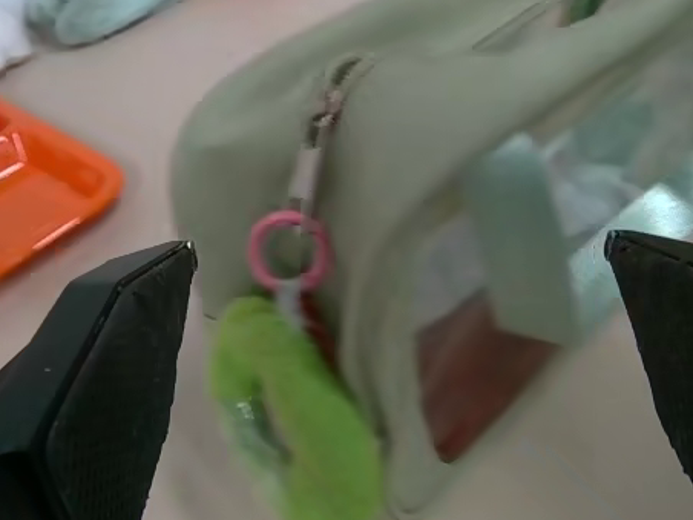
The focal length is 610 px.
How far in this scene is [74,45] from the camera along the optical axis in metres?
0.591

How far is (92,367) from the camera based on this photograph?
0.218 feet

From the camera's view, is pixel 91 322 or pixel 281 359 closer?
pixel 91 322

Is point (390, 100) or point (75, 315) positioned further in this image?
point (390, 100)

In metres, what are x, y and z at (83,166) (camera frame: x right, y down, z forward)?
(-0.172, -0.061, 0.391)

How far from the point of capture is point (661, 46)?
19.8 centimetres

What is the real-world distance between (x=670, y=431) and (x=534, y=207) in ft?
0.288

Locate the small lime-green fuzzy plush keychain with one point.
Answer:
(298, 433)

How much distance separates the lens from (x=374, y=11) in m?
0.192

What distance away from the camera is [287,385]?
176mm

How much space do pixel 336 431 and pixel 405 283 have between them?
1.97 inches

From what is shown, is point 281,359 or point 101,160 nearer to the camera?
point 281,359

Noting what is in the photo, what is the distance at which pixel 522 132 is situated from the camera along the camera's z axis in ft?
0.517

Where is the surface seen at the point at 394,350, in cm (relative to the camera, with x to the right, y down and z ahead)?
(1.4, 2.5, 17.3)

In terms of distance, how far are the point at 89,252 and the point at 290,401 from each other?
238 millimetres

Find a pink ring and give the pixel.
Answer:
(284, 250)

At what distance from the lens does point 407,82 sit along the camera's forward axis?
0.158m

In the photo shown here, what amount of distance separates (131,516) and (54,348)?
24 mm

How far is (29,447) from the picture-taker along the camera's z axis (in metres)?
0.057
